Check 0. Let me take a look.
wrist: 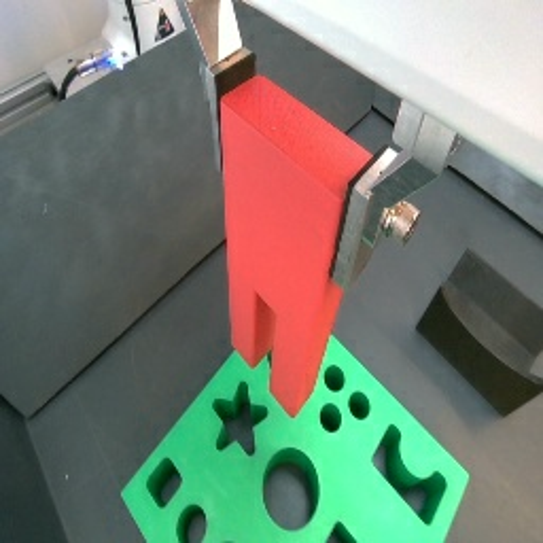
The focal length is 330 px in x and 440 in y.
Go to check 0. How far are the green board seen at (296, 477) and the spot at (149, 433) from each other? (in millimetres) 166 mm.
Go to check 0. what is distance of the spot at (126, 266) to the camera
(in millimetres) 415 mm.
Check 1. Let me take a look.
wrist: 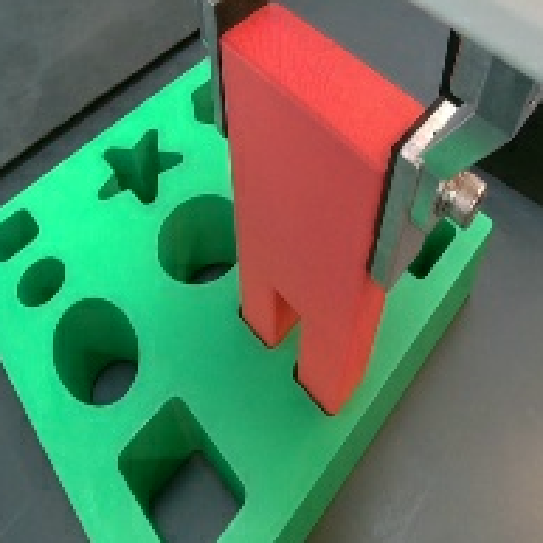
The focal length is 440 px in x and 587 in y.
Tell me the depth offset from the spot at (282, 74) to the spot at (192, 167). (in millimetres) 154 mm.
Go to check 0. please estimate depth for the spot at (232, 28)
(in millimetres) 139 mm.
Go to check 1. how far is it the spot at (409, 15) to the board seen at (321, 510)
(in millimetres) 396 mm.
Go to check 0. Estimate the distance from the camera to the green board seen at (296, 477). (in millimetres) 349 mm.
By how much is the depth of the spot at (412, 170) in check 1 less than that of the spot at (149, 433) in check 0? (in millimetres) 267 mm.
